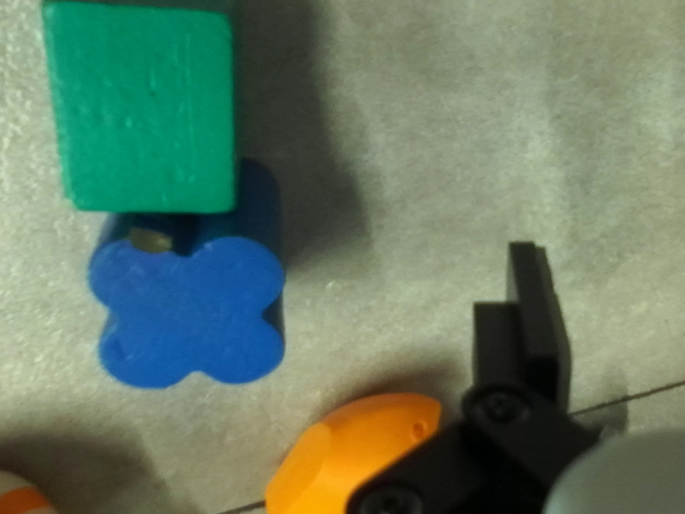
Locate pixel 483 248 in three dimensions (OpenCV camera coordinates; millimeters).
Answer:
(39, -2, 202)

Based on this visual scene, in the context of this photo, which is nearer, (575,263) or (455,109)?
(455,109)

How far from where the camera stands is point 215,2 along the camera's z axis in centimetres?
14.3

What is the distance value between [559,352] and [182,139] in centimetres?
8.1

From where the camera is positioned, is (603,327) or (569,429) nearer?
(569,429)

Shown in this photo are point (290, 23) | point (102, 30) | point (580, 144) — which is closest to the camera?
point (102, 30)

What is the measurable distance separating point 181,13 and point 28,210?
0.075 meters

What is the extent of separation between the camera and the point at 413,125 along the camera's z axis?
0.182m

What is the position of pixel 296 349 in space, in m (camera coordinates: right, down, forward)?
(-0.012, 0.026, 0.213)

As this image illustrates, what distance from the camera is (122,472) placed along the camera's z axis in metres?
0.229

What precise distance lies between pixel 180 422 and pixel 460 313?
3.39 inches

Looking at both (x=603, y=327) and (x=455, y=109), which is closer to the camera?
(x=455, y=109)

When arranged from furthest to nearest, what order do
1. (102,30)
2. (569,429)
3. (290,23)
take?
(290,23) → (102,30) → (569,429)

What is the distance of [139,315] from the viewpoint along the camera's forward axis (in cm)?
15.6

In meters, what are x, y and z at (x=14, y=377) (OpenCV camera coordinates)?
(-0.084, 0.031, 0.209)

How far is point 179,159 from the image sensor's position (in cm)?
14.8

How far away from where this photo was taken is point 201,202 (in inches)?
5.99

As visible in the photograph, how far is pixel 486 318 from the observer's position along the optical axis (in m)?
0.132

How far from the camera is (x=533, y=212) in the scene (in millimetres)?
197

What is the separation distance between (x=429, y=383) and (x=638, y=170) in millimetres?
88

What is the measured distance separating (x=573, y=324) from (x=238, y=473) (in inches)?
4.41

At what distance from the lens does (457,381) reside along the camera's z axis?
225mm

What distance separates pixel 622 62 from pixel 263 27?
88 mm
